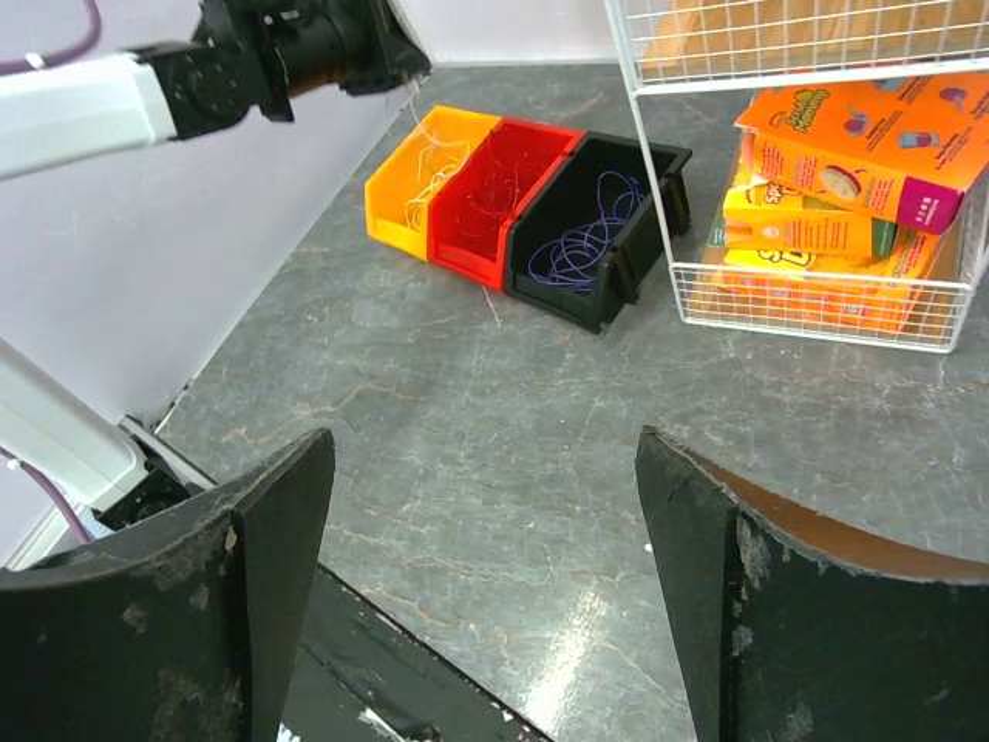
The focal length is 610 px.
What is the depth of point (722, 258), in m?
0.539
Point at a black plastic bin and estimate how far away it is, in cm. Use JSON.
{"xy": [564, 204], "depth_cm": 61.1}
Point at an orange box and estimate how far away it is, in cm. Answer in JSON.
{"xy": [893, 150], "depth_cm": 37.7}
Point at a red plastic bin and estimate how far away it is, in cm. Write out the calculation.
Position in the image: (479, 204)
Endpoints: (454, 269), (531, 122)
Size in pixels = sqrt((531 - 454)^2 + (269 - 122)^2) = 166 px
Actual size: about 17.9 cm
Distance = focal length * actual size / size in pixels = 610 * 17.9 / 166 = 65.8 cm
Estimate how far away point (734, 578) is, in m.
0.092
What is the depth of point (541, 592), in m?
0.470
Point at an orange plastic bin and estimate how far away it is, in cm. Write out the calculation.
Position in the image: (399, 192)
Endpoints: (384, 242), (455, 108)
Size in pixels = sqrt((455 - 384)^2 + (242 - 108)^2) = 152 px
Actual size: about 18.2 cm
Distance = focal length * actual size / size in pixels = 610 * 18.2 / 152 = 73.0 cm
